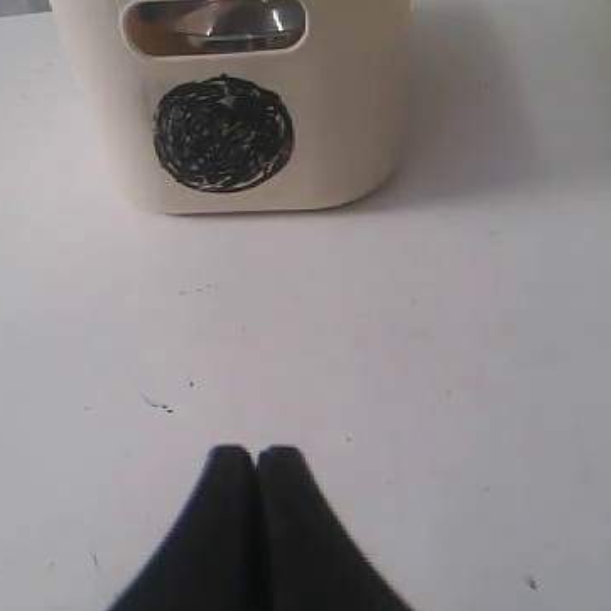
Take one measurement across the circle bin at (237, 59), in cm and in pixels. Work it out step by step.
Real size ≈ 15.5 cm
Edge pixels: (73, 64), (404, 64)
Size in pixels = 404 − 73 = 331 px
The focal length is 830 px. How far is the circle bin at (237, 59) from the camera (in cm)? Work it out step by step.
Depth = focal length × real size ÷ size in pixels = 830 × 15.5 ÷ 331 = 38.9 cm
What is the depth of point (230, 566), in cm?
8.4
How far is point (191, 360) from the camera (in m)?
0.351
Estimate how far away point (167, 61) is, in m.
0.367
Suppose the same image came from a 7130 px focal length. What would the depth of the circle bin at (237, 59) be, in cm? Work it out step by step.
Depth = focal length × real size ÷ size in pixels = 7130 × 15.5 ÷ 331 = 333.9 cm
